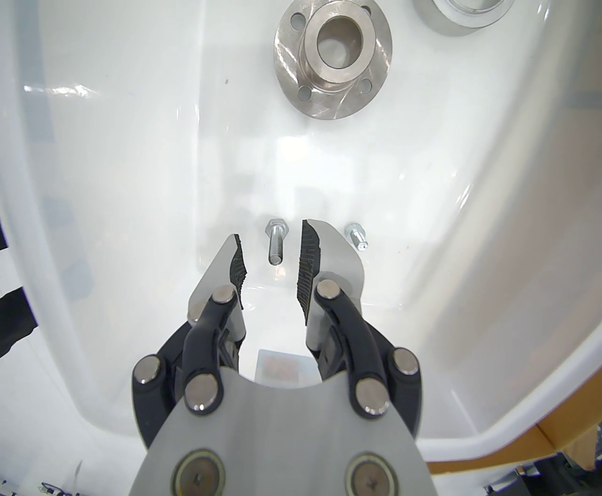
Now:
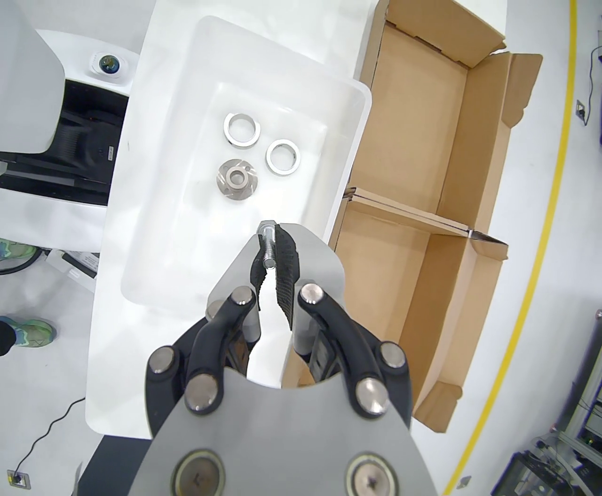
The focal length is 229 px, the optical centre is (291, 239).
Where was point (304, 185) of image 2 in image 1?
[505, 64]
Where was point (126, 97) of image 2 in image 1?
out of view
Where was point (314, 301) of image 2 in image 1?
moved
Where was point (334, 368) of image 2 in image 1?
on the gripper
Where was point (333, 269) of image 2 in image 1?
moved
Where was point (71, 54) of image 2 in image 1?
out of view
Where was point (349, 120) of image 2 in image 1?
out of view
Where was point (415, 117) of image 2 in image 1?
out of view
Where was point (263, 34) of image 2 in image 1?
out of view
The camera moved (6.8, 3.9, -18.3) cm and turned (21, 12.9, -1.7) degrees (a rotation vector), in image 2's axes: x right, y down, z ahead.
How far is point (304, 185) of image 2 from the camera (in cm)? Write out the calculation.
In image 1: (505, 64)
Lens distortion: too large to triangulate
Estimated depth ≈ 33.8 cm
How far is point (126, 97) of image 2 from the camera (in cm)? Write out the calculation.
In image 1: out of view, so can't triangulate
Estimated depth ≈ 54.2 cm
